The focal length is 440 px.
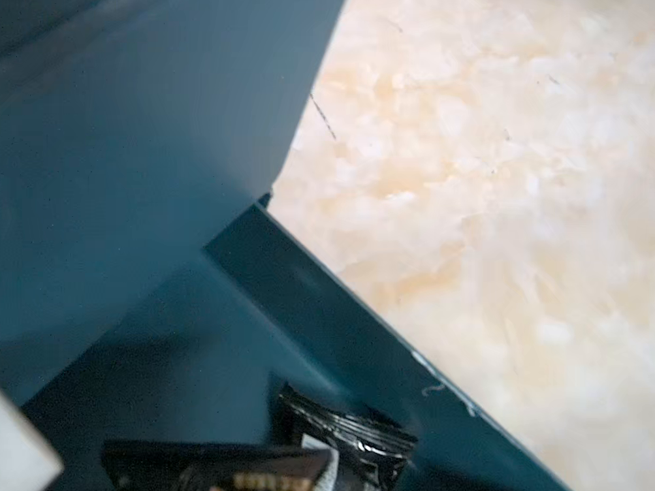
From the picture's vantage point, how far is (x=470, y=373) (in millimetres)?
218

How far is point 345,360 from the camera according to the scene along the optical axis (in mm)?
172

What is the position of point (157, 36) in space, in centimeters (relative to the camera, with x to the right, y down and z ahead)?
(-2.1, -2.4, 5.2)

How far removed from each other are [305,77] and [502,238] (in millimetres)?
188

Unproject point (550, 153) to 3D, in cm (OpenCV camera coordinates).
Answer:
(12.1, -4.7, 29.9)

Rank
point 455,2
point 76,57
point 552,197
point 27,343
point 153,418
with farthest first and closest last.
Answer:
point 455,2
point 552,197
point 153,418
point 27,343
point 76,57

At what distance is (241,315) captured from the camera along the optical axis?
0.612 feet

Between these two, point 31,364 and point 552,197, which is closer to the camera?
point 31,364

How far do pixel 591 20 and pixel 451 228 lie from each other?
0.207 meters

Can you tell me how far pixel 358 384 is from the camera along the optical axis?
0.177 m

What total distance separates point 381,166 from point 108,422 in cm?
18.2

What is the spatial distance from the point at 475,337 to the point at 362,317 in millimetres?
100

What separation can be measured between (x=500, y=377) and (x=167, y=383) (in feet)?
0.495

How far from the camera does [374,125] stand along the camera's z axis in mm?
266

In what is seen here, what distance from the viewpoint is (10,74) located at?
0.039 meters

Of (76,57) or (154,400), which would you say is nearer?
(76,57)

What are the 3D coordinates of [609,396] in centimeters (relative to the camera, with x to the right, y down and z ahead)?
(12.5, 6.8, 23.7)

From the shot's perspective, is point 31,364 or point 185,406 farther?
point 185,406

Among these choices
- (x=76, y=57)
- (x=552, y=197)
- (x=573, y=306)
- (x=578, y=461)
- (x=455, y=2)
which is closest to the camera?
(x=76, y=57)

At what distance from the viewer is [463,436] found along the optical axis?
0.502 feet

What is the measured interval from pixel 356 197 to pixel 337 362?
9.2 centimetres

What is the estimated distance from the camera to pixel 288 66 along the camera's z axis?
87 millimetres

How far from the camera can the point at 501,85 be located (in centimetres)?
31.1
